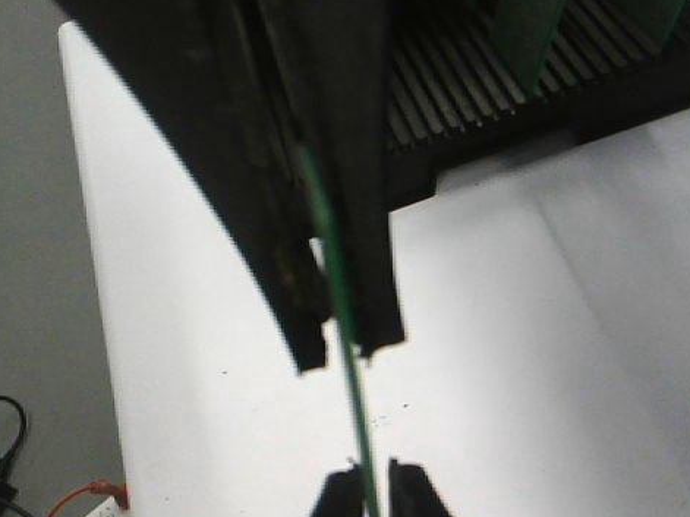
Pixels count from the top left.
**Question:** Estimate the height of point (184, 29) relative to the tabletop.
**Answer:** roughly 10.4 inches

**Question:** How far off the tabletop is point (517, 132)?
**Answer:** roughly 0.8 inches

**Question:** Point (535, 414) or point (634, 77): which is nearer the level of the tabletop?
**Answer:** point (535, 414)

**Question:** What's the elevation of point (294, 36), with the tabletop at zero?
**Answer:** roughly 10.4 inches

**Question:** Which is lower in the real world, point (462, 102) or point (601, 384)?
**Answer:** point (601, 384)

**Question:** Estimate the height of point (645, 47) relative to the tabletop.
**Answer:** roughly 1.4 inches

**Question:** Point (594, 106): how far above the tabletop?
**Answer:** roughly 0.7 inches

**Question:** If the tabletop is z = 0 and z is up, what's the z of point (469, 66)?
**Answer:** roughly 1.2 inches

